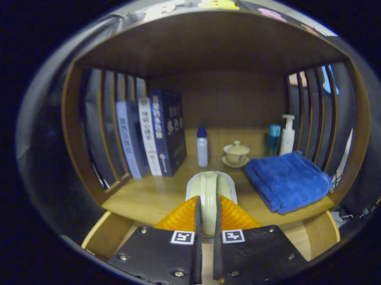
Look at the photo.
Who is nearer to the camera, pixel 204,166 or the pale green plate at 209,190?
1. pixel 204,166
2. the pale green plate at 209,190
2.
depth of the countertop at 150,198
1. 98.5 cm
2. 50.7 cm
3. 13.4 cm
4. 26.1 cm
4.
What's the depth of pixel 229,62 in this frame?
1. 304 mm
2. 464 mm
1.
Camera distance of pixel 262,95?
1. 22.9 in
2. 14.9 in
2.
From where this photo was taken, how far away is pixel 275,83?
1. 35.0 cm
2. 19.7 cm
1.
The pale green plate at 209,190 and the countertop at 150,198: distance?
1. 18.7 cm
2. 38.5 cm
1.
